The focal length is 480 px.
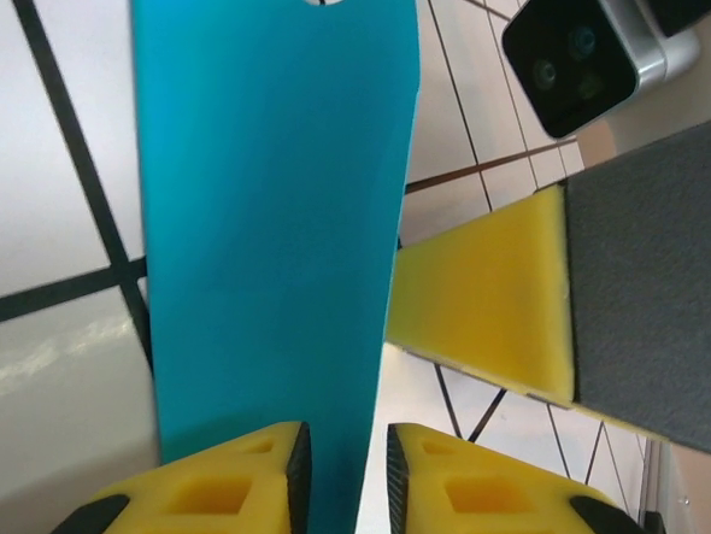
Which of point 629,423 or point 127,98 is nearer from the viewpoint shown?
point 629,423

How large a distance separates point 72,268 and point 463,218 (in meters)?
0.17

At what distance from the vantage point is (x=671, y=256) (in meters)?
0.08

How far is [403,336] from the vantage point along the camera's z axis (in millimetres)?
92

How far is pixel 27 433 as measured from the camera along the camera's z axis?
2.84 inches

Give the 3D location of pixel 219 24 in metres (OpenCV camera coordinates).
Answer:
(-0.035, -0.062, 0.120)

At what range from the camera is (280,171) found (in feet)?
0.40

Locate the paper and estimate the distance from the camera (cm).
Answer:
(274, 219), 11.7 cm

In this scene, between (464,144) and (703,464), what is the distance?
578 mm

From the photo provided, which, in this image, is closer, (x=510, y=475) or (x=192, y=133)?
(x=510, y=475)

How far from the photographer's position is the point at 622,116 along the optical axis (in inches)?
5.68

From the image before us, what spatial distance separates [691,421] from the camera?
0.08 meters

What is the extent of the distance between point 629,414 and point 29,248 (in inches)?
4.01

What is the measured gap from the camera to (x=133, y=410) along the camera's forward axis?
86 mm

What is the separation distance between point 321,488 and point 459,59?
9.22 inches

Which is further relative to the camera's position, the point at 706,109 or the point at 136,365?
the point at 706,109

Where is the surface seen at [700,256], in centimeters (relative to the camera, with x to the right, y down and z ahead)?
(5.6, -0.2, 7.9)

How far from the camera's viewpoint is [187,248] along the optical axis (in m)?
0.10
